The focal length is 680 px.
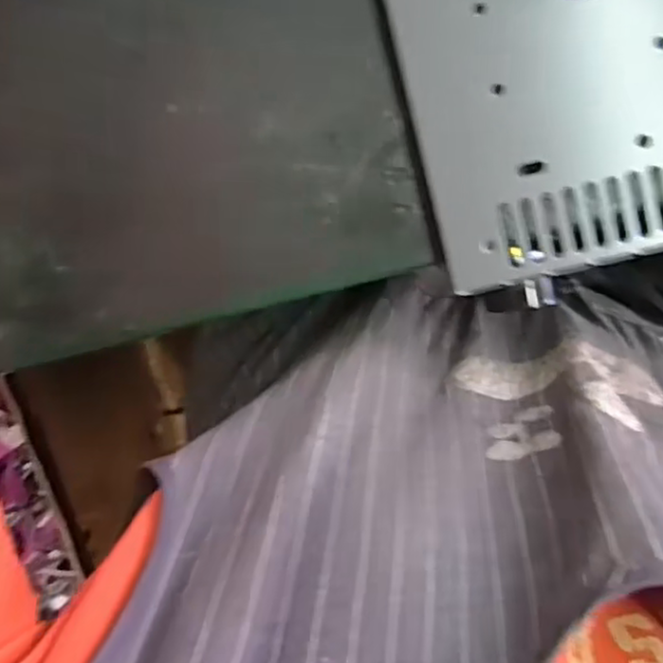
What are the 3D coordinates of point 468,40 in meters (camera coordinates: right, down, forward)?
(0.062, -0.131, 0.289)

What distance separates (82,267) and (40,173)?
0.163 feet

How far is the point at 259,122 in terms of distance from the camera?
32.5 centimetres

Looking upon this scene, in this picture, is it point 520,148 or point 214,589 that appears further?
point 520,148

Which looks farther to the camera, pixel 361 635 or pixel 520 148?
pixel 520 148

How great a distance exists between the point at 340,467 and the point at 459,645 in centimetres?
7.9

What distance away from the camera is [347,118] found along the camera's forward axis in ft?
1.036

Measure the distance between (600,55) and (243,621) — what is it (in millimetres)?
264

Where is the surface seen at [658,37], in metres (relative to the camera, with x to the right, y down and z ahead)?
(0.147, -0.132, 0.281)

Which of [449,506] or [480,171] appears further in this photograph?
[480,171]

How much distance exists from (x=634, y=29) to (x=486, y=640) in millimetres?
253

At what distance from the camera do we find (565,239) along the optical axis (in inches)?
11.90

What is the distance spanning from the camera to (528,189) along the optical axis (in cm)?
29.9

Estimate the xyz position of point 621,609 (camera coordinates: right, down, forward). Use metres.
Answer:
(0.096, 0.090, 0.227)

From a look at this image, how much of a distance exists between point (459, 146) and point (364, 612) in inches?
7.69

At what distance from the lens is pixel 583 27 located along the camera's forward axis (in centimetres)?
28.2

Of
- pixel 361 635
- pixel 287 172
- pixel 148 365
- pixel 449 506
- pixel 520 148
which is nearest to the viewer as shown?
pixel 361 635

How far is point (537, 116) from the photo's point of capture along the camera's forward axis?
0.293 meters

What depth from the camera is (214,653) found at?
198 mm

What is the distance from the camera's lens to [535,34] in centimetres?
28.4

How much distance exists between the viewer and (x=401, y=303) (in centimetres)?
40.4

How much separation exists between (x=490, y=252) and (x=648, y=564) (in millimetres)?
156

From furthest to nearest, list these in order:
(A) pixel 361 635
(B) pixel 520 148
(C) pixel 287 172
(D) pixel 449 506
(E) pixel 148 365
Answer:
(E) pixel 148 365 > (C) pixel 287 172 > (B) pixel 520 148 > (D) pixel 449 506 > (A) pixel 361 635
